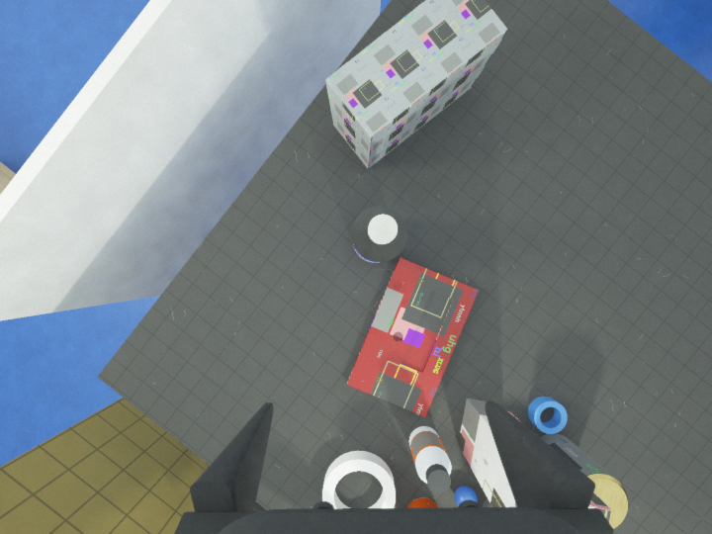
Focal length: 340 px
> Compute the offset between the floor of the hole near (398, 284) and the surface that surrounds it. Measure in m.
0.004 m
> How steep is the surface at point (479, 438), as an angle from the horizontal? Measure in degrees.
90°
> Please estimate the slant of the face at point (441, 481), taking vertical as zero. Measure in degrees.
90°
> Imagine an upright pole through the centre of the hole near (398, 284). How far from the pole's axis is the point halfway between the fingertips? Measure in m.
0.057 m
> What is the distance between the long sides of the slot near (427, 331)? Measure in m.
0.036 m
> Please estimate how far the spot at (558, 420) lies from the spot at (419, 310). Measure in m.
0.269 m
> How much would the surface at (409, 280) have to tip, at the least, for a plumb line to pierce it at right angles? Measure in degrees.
0°
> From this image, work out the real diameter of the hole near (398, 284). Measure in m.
0.016 m
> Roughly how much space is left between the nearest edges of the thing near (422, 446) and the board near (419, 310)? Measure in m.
0.018 m
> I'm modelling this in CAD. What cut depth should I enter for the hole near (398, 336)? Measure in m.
0.008 m
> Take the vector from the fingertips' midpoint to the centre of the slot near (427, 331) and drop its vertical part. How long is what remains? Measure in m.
0.109 m
